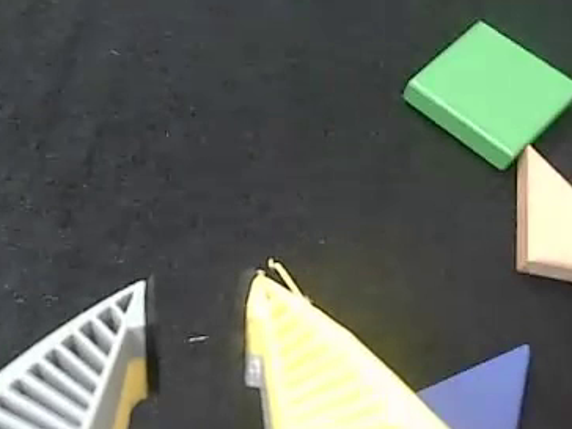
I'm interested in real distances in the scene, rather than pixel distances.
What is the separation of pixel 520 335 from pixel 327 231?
0.052m

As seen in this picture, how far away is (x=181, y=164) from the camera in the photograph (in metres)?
0.194

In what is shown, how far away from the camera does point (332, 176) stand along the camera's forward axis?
19.8cm

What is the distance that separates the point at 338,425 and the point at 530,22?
0.577ft

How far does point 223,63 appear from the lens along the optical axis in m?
0.212

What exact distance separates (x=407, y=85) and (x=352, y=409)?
0.447 ft

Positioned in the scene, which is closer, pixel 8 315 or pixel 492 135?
pixel 8 315

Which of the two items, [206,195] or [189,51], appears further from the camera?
[189,51]

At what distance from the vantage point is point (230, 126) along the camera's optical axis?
0.202 meters

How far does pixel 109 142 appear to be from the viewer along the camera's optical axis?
0.637 ft

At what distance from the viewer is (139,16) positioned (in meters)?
0.216

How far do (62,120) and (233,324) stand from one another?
0.076m

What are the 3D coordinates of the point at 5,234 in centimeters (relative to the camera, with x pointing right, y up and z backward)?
(-7.2, -0.5, -17.7)

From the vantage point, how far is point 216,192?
0.191 m

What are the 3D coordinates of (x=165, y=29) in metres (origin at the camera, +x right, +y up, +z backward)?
(-0.037, 0.057, -0.215)

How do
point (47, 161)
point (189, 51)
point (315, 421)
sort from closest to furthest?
point (315, 421) → point (47, 161) → point (189, 51)

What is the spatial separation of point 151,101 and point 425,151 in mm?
78

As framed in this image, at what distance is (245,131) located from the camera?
0.661 feet

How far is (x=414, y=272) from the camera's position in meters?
0.188

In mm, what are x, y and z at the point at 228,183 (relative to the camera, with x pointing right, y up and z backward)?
(-15, 8, -193)

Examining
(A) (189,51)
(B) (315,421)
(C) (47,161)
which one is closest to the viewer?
(B) (315,421)

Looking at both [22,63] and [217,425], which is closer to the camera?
[217,425]

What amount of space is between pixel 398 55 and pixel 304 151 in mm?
47
